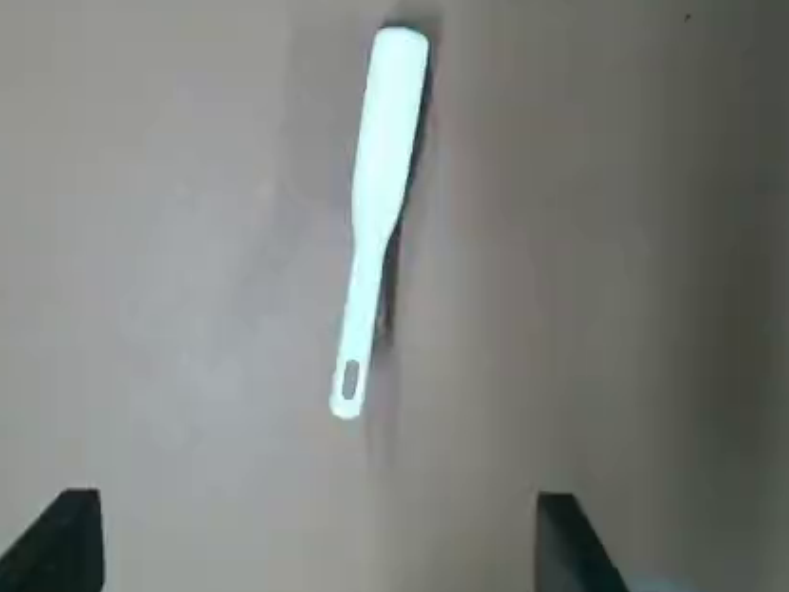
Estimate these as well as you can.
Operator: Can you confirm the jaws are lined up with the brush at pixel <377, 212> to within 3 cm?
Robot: Nope.
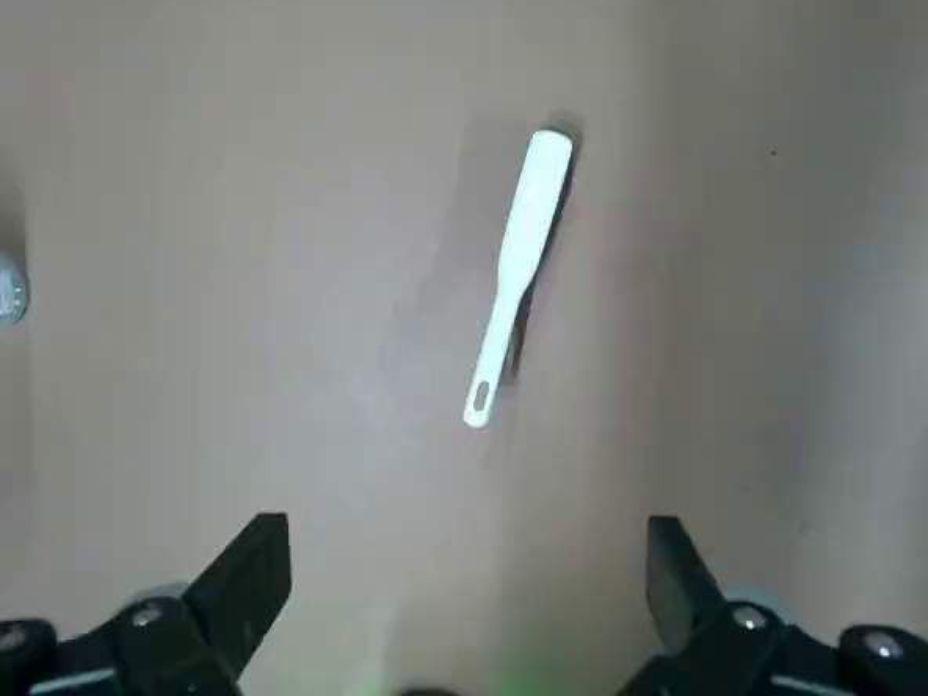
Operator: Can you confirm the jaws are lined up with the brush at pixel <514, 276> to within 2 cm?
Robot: Nope.
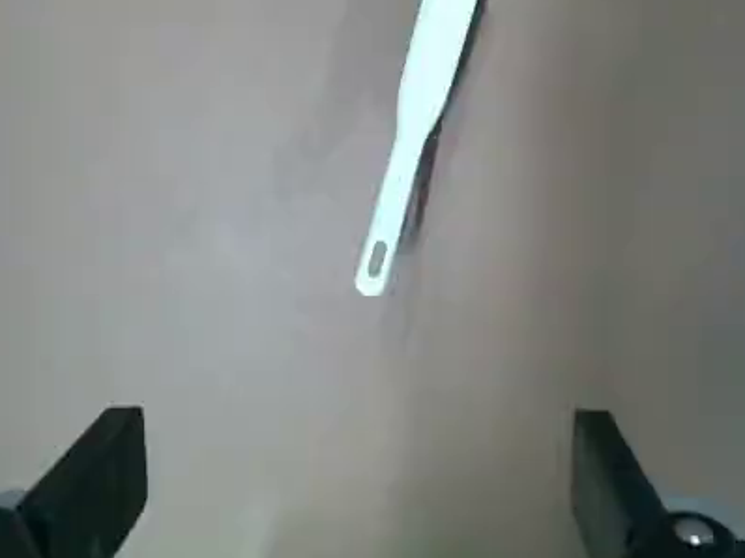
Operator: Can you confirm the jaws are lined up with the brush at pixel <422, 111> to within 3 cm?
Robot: Nope.
